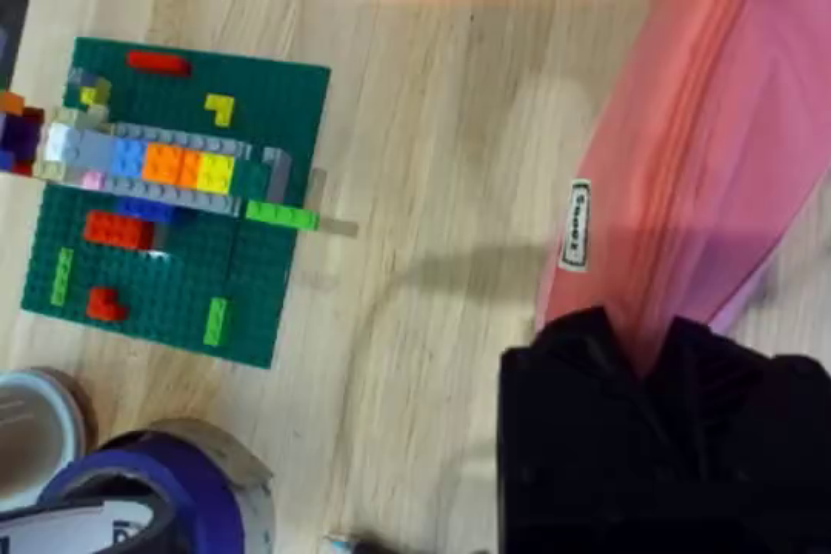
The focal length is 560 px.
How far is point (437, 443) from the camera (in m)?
0.274
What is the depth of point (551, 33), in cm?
27.4
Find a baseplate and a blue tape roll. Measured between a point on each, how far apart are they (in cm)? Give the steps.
Baseplate: at (231, 253), depth ≈ 29.7 cm
Blue tape roll: at (156, 459), depth ≈ 24.9 cm
Difference across the image ≈ 9.5 cm
Depth difference = 29.7 - 24.9 = 4.8 cm
Distance = √(difference across the image² + depth difference²) = √(9.5² + 4.8²) = 10.6 cm
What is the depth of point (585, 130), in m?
0.269
